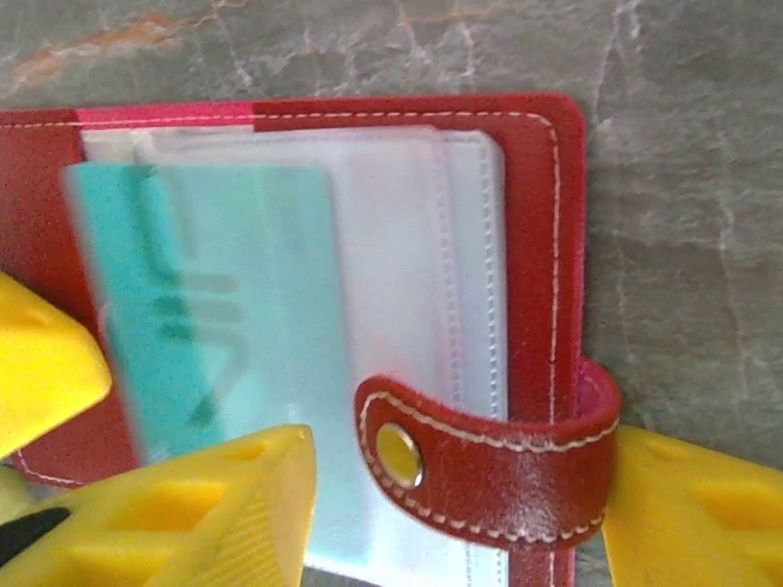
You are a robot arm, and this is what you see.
(1) If the two objects switched spots, which would shift right in the camera's view, the teal card @ x=215, y=258 or the wallet @ x=515, y=484?
Solution: The teal card
(2) Turn this photo 90° to the right: does the teal card @ x=215, y=258 end up below or above the wallet @ x=515, y=484?
Solution: Above
(3) Applying a synthetic depth-of-field filter focused right near the lens, which would lose less detail, the teal card @ x=215, y=258 or the wallet @ x=515, y=484?
Solution: The wallet
